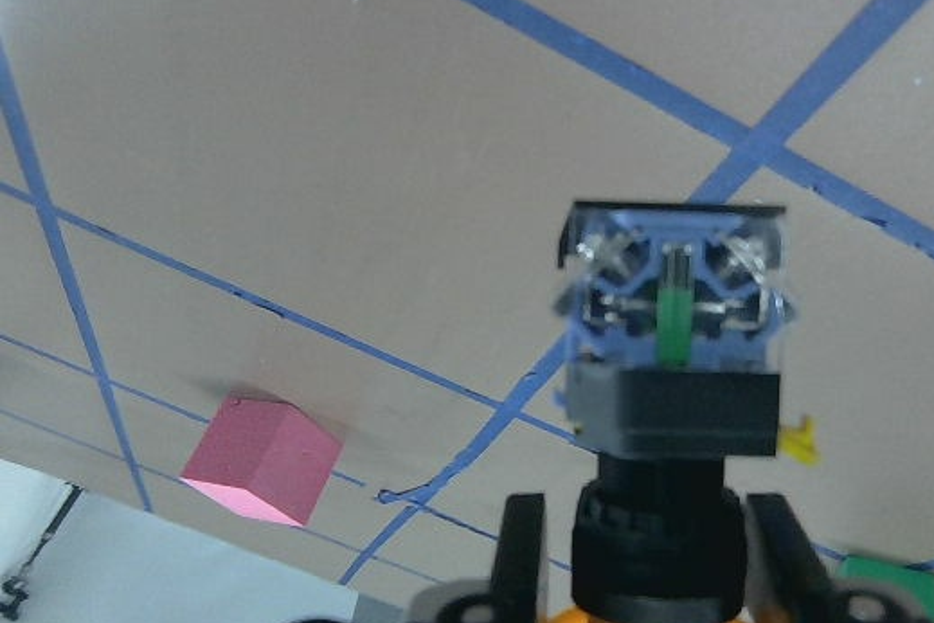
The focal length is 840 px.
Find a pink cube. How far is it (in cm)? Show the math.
Pixel: (261, 461)
Endpoints: (207, 427), (322, 492)
Size in pixels = sqrt((322 - 207)**2 + (492 - 427)**2) = 132 px
Actual size ~ 8.0 cm
Distance = focal length * actual size / size in pixels = 840 * 8.0 / 132 = 50.9 cm
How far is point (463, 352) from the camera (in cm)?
39.0
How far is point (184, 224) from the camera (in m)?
0.359
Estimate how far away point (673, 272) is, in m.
0.124
